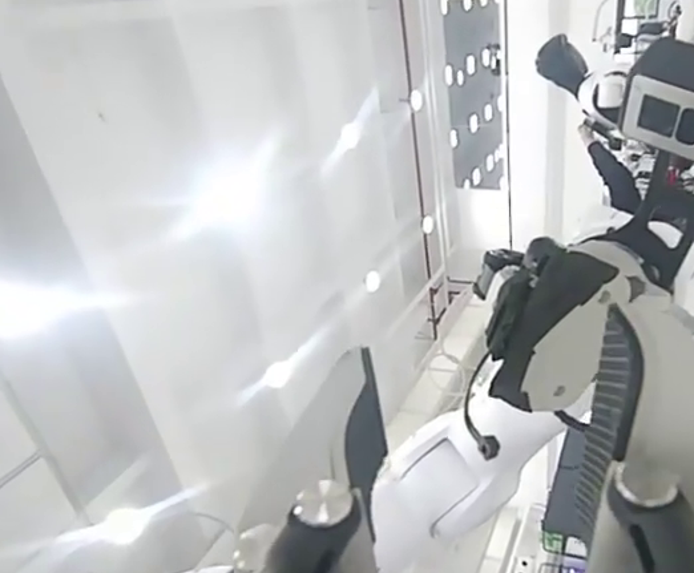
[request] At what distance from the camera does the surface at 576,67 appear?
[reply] 101.2 inches
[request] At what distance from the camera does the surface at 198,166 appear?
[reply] 177.9 inches
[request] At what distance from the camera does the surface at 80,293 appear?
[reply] 157.0 inches
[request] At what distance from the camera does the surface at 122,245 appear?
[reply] 161.5 inches
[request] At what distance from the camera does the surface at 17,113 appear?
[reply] 144.8 inches
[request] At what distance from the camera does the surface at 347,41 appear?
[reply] 217.7 inches
